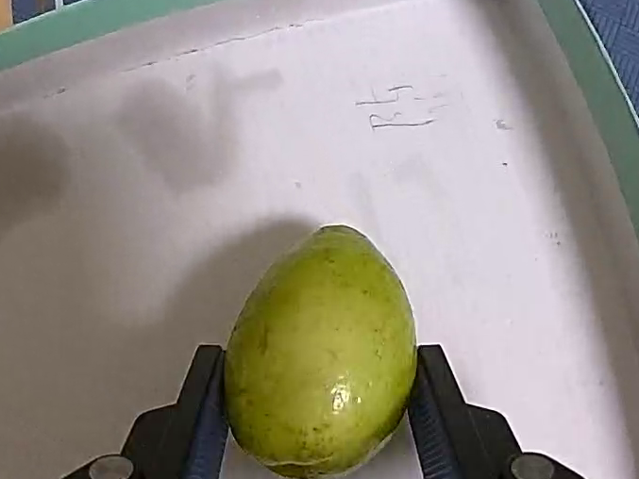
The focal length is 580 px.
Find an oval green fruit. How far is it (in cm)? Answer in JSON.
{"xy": [320, 354], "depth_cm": 9.6}
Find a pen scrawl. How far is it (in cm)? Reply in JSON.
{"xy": [400, 113], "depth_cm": 15.5}
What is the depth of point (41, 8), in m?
0.18
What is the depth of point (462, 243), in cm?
14.1
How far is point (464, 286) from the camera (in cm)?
13.7
